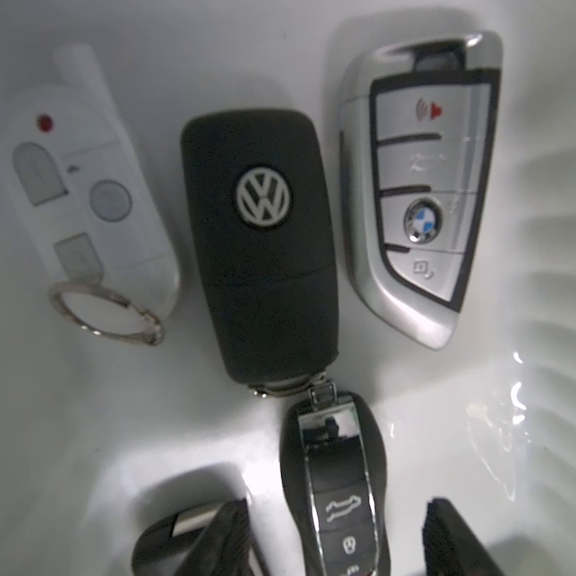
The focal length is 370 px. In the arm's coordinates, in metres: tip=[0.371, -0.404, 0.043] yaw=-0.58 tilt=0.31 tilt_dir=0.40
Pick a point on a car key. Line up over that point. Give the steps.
Car key: at (336, 518)
Going straight down, the gripper lands at: (331, 498)
Error right in the picture ~ 0.001 m
Error up in the picture ~ -0.005 m
Picture right, in the arm's axes = (cos(yaw), sin(yaw)) = (cos(-0.58), sin(-0.58)) = (0.836, -0.548)
Picture up, in the arm's axes = (-sin(yaw), cos(yaw)) = (0.548, 0.836)
Move = error right * picture right + error up * picture up = 0.001 * (0.836, -0.548) + (-0.005) * (0.548, 0.836) = (-0.002, -0.005) m
Target = tip + move = (0.371, -0.404) + (-0.002, -0.005) = (0.369, -0.409) m
Length of the move = sqrt((-0.002)**2 + (-0.005)**2) = 0.005 m
Lined up before the move (within 0.02 m)? 0.005 < 0.02, so yes
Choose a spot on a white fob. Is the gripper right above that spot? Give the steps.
White fob: at (83, 203)
Going straight down, the gripper lands at: (331, 498)
Error right in the picture ~ -0.060 m
Error up in the picture ~ 0.075 m
Picture right, in the arm's axes = (cos(yaw), sin(yaw)) = (cos(-0.58), sin(-0.58)) = (0.836, -0.548)
Picture up, in the arm's axes = (-sin(yaw), cos(yaw)) = (0.548, 0.836)
Move = error right * picture right + error up * picture up = -0.060 * (0.836, -0.548) + 0.075 * (0.548, 0.836) = (-0.009, 0.096) m
Target = tip + move = (0.371, -0.404) + (-0.009, 0.096) = (0.362, -0.308) m
Length of the move = sqrt((-0.009)**2 + 0.096**2) = 0.096 m
Lined up (within 0.02 m)? 0.096 >= 0.02, so no
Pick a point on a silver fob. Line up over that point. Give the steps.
Silver fob: at (423, 192)
Going straight down, the gripper lands at: (331, 498)
Error right in the picture ~ 0.025 m
Error up in the picture ~ 0.076 m
Picture right, in the arm's axes = (cos(yaw), sin(yaw)) = (cos(-0.58), sin(-0.58)) = (0.836, -0.548)
Picture up, in the arm's axes = (-sin(yaw), cos(yaw)) = (0.548, 0.836)
Move = error right * picture right + error up * picture up = 0.025 * (0.836, -0.548) + 0.076 * (0.548, 0.836) = (0.063, 0.050) m
Target = tip + move = (0.371, -0.404) + (0.063, 0.050) = (0.434, -0.354) m
Length of the move = sqrt(0.063**2 + 0.050**2) = 0.080 m
Lined up before the move (within 0.02 m)? 0.080 >= 0.02, so no
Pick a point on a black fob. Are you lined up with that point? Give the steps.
Black fob: at (265, 247)
Going straight down, the gripper lands at: (331, 498)
Error right in the picture ~ -0.015 m
Error up in the picture ~ 0.064 m
Picture right, in the arm's axes = (cos(yaw), sin(yaw)) = (cos(-0.58), sin(-0.58)) = (0.836, -0.548)
Picture up, in the arm's axes = (-sin(yaw), cos(yaw)) = (0.548, 0.836)
Move = error right * picture right + error up * picture up = -0.015 * (0.836, -0.548) + 0.064 * (0.548, 0.836) = (0.023, 0.062) m
Target = tip + move = (0.371, -0.404) + (0.023, 0.062) = (0.394, -0.342) m
Length of the move = sqrt(0.023**2 + 0.062**2) = 0.066 m
Lined up (within 0.02 m)? 0.066 >= 0.02, so no
